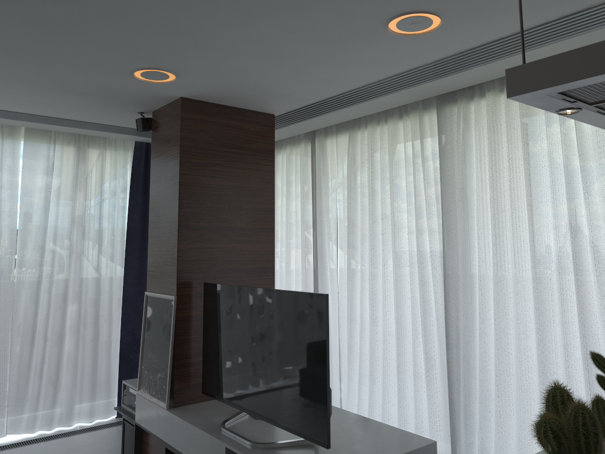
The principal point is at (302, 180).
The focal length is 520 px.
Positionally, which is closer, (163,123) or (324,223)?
(163,123)

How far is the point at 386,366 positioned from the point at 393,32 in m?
2.53

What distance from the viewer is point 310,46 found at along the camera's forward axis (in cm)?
272

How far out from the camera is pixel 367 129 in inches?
167

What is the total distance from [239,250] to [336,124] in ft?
4.92

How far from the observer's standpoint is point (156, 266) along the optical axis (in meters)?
3.70

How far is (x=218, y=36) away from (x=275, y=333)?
157cm

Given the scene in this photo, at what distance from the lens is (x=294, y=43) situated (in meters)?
2.68

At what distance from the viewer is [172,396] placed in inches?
132

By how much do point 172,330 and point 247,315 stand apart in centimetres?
66

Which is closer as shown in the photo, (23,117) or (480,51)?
(480,51)

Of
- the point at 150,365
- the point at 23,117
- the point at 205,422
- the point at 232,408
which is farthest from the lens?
the point at 23,117

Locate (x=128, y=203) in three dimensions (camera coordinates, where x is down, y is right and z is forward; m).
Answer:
(0.22, -1.66, 4.97)

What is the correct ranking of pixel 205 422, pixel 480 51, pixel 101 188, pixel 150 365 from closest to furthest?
1. pixel 480 51
2. pixel 205 422
3. pixel 150 365
4. pixel 101 188

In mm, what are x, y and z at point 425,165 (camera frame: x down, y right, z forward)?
(-105, 889, 3764)

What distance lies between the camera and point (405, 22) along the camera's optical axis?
2.42 meters

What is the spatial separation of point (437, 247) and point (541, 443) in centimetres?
240

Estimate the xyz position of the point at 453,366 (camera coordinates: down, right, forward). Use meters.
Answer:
(1.23, 1.00, 3.46)

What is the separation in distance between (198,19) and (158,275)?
197cm

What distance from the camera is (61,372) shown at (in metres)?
4.47

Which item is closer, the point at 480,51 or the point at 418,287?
the point at 480,51

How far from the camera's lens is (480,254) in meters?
3.34

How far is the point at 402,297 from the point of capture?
3.86 m
